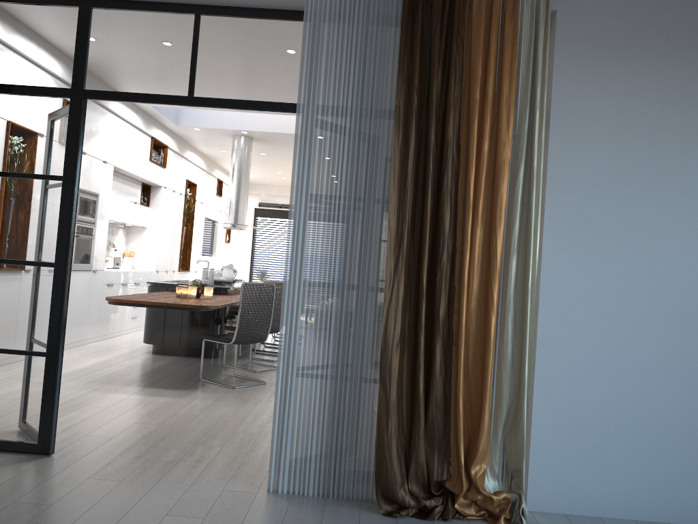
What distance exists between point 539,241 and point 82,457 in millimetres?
2885

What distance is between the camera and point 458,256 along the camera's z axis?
3182 mm

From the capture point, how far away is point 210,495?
3.09 m

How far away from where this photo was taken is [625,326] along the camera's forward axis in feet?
10.6

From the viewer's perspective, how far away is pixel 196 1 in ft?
11.6

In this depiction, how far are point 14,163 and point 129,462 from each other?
6.17 ft

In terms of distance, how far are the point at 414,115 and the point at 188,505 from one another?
225 centimetres

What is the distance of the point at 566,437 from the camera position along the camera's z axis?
3211mm

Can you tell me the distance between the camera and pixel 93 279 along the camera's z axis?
7899 millimetres

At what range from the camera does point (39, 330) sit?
3.54 m

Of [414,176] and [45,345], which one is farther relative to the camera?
[45,345]

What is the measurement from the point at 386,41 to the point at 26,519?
9.52 feet

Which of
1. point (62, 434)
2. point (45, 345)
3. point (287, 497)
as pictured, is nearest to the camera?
point (287, 497)

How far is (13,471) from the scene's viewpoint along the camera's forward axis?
3207 millimetres

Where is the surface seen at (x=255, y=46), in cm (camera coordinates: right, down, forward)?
(-55, -118, 358)

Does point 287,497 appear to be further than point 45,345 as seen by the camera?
No

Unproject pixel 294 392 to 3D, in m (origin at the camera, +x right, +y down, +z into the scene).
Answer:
(-0.29, 0.78, 3.23)

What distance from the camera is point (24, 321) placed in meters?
3.54

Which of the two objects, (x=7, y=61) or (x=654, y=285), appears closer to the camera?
(x=654, y=285)

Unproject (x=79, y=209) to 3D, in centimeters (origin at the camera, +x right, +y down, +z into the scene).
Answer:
(-307, -41, 689)

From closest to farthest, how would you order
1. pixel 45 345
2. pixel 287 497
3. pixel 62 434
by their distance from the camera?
pixel 287 497, pixel 45 345, pixel 62 434

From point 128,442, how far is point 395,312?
204 cm

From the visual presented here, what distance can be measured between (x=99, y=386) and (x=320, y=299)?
10.4 feet
